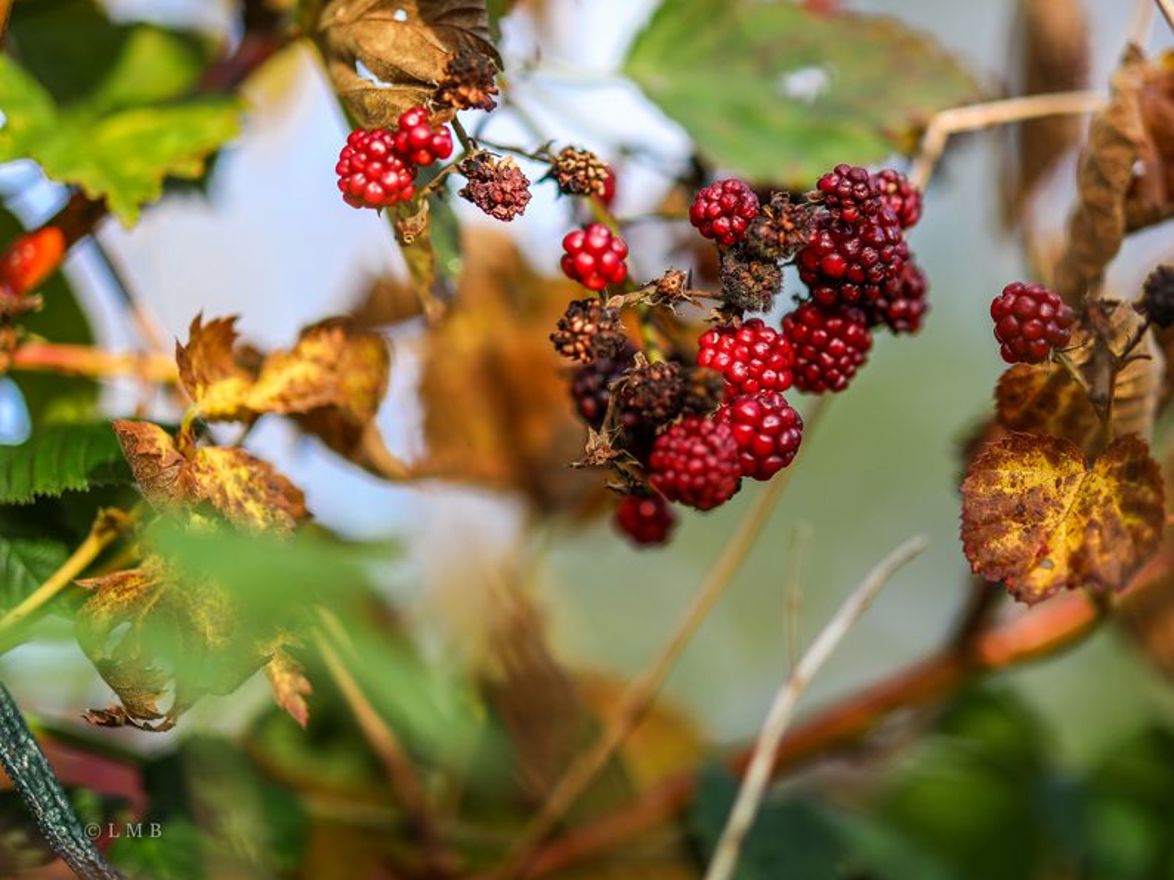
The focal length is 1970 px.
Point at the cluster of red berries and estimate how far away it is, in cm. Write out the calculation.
Location: (747, 351)
Edges: (617, 525), (901, 176)
Span in the image = √((901 − 617)² + (525 − 176)²) = 450 px
Physical span ≈ 6.0 cm
Distance from the camera = focal length × physical span / span in the image = 1970 × 6.0 / 450 = 26.3 cm
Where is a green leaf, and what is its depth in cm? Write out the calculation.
Location: (790, 82)
Edges: (627, 64), (979, 96)
Span in the image = √((979 − 627)² + (96 − 64)²) = 353 px
Physical span ≈ 6.5 cm
Distance from the camera = focal length × physical span / span in the image = 1970 × 6.5 / 353 = 36.3 cm
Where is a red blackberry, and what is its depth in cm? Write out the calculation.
Location: (747, 357)
Edges: (698, 342), (790, 369)
Span in the image = √((790 − 698)² + (369 − 342)²) = 96 px
Physical span ≈ 1.3 cm
Distance from the camera = focal length × physical span / span in the image = 1970 × 1.3 / 96 = 26.7 cm
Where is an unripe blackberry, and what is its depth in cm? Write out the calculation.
Location: (853, 259)
Edges: (806, 283), (902, 232)
Span in the image = √((902 − 806)² + (283 − 232)²) = 109 px
Physical span ≈ 1.5 cm
Distance from the camera = focal length × physical span / span in the image = 1970 × 1.5 / 109 = 27.1 cm
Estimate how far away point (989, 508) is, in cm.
26.6
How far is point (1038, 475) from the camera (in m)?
0.269
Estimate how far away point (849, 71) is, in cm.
36.4
